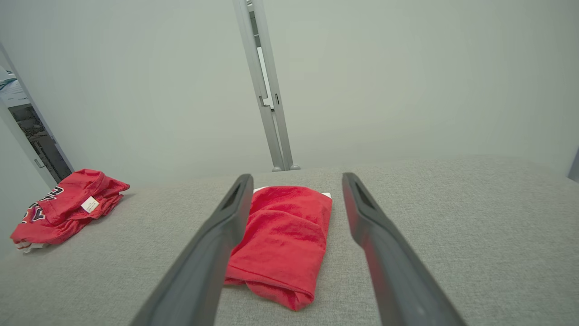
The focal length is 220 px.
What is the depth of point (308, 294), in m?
0.210
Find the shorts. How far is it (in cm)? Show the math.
Position in the image: (285, 235)
Endpoints: (267, 298), (295, 186)
Span in pixels = sqrt((295 - 267)^2 + (298 - 186)^2) = 115 px
Actual span ≈ 14.4 cm
Distance from the camera = focal length * actual span / span in pixels = 220 * 14.4 / 115 = 27.5 cm
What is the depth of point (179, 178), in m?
0.930
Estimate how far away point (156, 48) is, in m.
0.721
